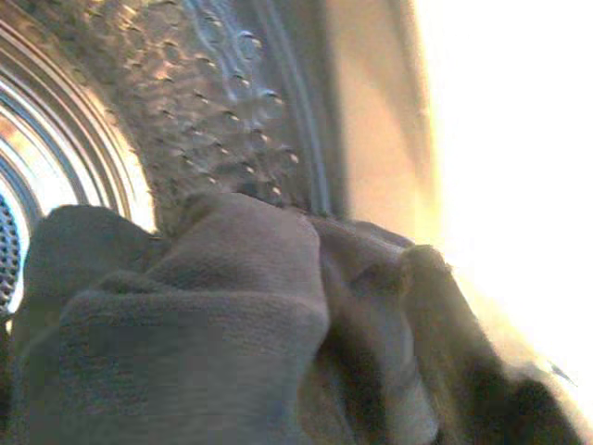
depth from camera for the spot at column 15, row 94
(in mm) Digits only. 445
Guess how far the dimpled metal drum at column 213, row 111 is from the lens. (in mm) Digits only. 331
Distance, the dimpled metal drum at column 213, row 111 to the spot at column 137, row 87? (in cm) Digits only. 12.6
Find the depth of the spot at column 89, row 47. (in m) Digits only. 0.384
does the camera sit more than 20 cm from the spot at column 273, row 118 Yes.
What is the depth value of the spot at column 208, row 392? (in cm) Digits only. 6.4
